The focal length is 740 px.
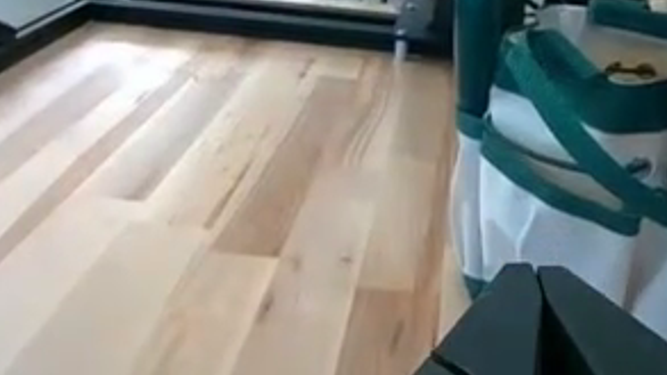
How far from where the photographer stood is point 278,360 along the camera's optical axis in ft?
1.268

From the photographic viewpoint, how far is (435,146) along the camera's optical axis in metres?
0.604

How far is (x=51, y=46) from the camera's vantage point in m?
0.787

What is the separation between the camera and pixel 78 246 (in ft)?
1.563

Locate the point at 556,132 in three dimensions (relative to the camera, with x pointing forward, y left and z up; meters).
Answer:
(0.283, -0.089, 0.022)

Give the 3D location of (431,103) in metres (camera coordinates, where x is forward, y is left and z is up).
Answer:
(0.678, -0.092, 0.078)

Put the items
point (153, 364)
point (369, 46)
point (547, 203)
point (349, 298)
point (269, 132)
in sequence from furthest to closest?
point (369, 46) > point (269, 132) > point (349, 298) > point (153, 364) > point (547, 203)

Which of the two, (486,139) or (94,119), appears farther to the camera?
(94,119)

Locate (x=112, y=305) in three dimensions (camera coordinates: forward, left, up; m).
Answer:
(0.427, 0.117, -0.064)

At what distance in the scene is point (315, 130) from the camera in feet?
2.056

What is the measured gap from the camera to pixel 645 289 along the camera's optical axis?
0.318 meters

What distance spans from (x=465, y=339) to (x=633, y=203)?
227 millimetres

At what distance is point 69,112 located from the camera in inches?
25.47

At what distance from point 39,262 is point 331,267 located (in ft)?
0.544

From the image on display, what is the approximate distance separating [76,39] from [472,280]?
555 mm

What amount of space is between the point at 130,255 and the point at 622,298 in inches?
11.38

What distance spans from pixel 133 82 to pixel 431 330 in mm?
421

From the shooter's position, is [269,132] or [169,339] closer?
[169,339]

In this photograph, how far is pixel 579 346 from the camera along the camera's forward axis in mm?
75

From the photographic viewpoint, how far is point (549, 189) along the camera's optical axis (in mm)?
322

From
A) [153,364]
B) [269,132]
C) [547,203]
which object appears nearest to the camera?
[547,203]

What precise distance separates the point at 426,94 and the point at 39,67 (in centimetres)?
35.8
